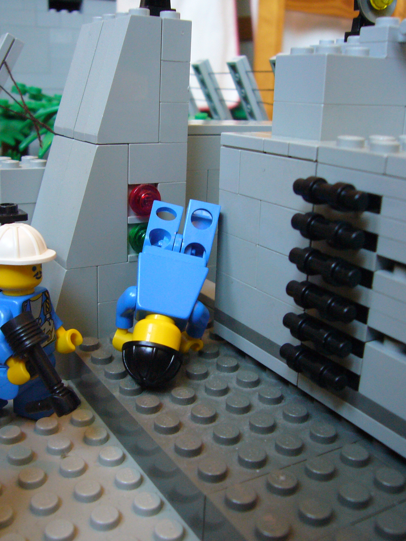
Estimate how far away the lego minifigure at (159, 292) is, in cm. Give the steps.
Edges: (175, 205), (152, 387)
Physical size ≈ 4.2 cm
Size in pixels = √((175 - 152)² + (387 - 205)²) = 183 px
Focal length ≈ 580 px
Distance from the camera = focal length · physical size / size in pixels = 580 · 4.2 / 183 = 13.3 cm
